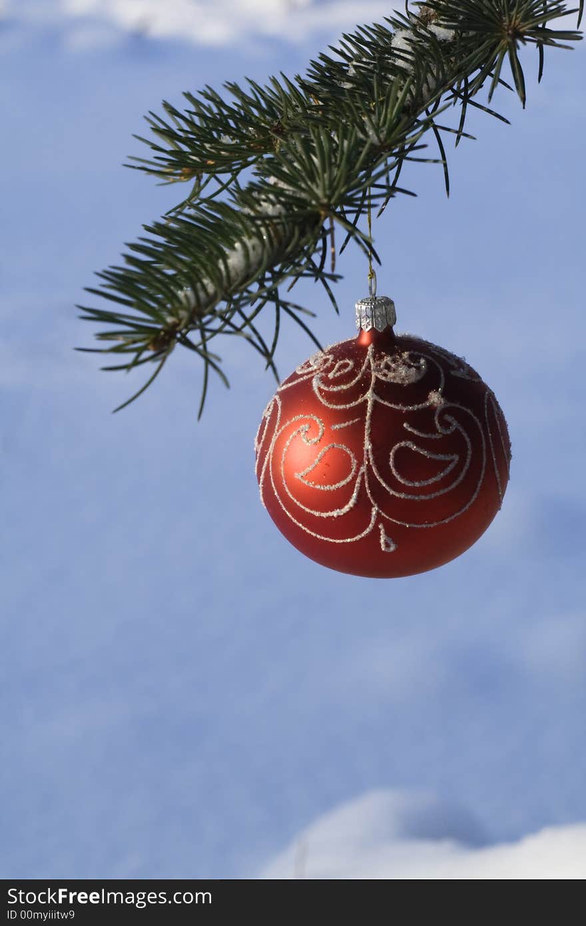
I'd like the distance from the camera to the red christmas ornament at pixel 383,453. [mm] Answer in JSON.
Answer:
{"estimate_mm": 437}
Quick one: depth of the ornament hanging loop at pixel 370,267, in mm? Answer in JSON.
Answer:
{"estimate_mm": 459}
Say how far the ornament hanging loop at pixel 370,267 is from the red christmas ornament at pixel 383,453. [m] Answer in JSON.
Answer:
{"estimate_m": 0.057}
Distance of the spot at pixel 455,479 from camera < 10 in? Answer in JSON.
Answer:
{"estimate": false}
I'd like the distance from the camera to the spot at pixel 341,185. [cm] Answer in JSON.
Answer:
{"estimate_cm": 37.5}
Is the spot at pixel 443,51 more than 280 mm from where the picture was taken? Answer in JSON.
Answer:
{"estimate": true}
